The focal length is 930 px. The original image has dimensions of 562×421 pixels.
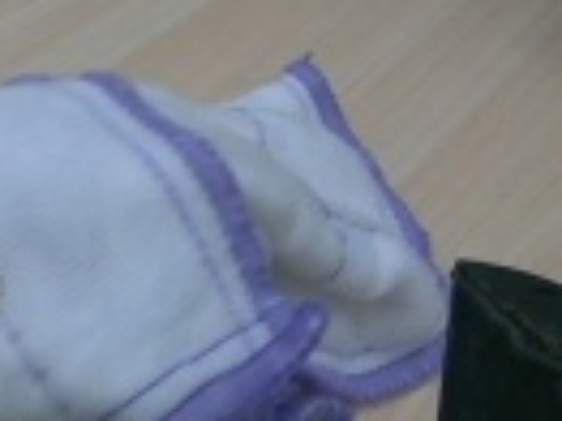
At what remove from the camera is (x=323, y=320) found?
0.15m

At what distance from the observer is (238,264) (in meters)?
0.15

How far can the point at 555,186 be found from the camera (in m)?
0.26

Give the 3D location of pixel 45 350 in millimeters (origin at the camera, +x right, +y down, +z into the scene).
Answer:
(-34, 20, 131)

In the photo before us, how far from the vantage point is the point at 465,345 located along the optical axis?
0.10 meters

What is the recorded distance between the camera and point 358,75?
0.27 m

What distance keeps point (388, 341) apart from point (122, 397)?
0.268 feet

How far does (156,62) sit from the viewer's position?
0.841ft

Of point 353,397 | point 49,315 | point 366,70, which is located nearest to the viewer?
point 49,315

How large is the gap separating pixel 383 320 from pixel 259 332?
60 millimetres

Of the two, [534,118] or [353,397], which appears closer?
[353,397]

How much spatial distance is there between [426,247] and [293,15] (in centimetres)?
9.6

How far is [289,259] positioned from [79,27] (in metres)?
0.13

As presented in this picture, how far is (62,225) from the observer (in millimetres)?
139

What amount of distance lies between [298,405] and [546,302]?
0.247ft

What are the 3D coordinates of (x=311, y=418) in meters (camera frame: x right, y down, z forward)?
(0.005, 0.037, 0.165)

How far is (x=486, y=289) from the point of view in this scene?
0.10 m

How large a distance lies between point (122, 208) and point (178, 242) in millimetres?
10

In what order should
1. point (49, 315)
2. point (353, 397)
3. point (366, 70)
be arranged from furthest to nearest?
point (366, 70), point (353, 397), point (49, 315)

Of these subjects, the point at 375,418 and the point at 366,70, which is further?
the point at 366,70

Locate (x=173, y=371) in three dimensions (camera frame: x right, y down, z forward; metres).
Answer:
(-0.016, 0.024, 0.134)

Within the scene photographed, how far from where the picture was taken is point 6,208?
0.455 ft

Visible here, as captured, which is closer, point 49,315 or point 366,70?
point 49,315
